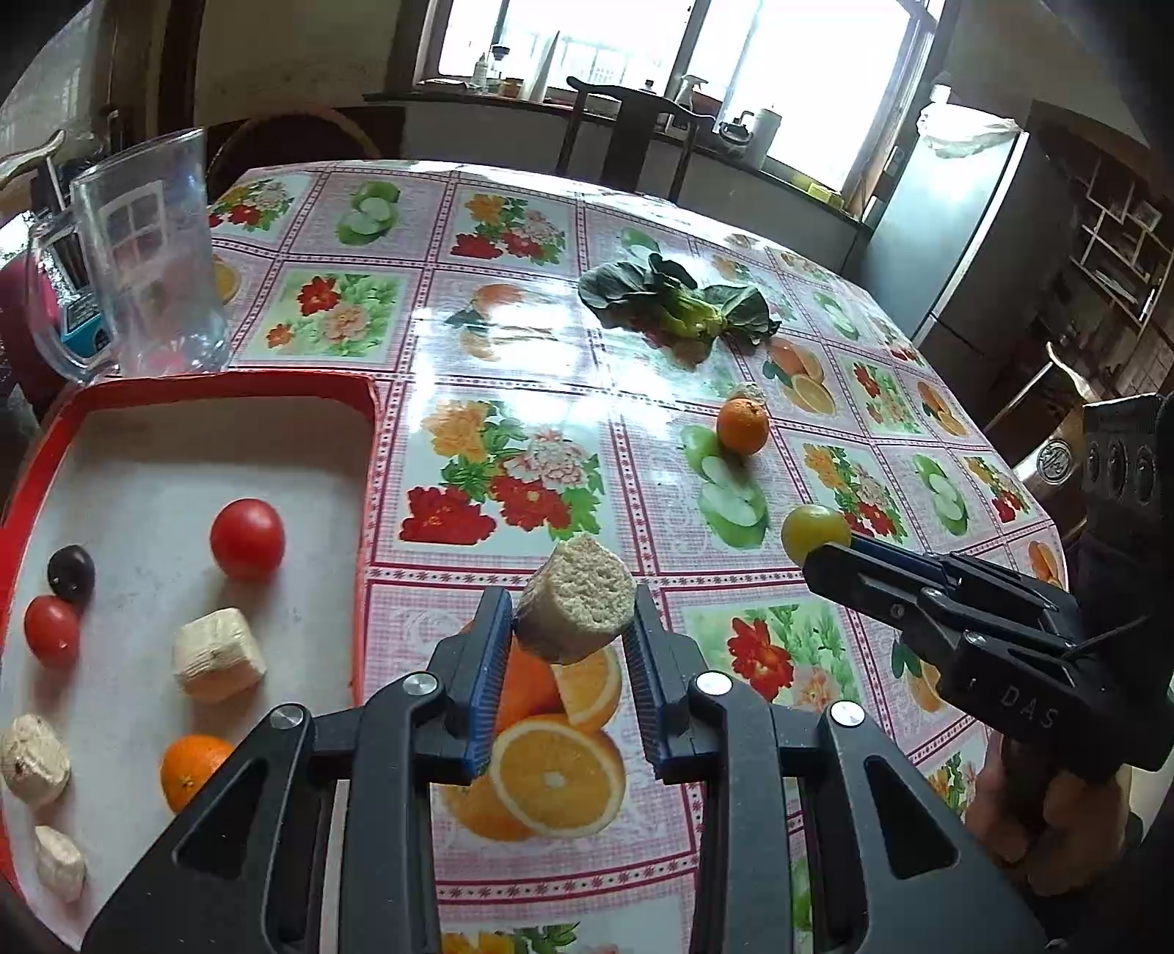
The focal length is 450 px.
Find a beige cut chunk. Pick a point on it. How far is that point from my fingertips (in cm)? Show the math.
Where the fingertips would meet: pixel (563, 599), depth: about 13.1 cm
Beige cut chunk: pixel (577, 604), depth: about 9.8 cm
Ahead = object depth - fingertip depth = 9.8 - 13.1 = -3.3 cm
Right of the fingertips: about 0.3 cm
Down from the fingertips: about -0.8 cm
Straight-line distance = sqrt(ahead^2 + right^2 + down^2) = sqrt((-3.3)^2 + 0.3^2 + (-0.8)^2) = 3.4 cm
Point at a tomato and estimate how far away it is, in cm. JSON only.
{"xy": [246, 538], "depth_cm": 13.3}
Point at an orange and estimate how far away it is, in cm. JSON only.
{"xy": [743, 425], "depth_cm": 25.1}
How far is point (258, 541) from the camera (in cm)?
13.6
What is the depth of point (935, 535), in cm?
27.2
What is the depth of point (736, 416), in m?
0.254
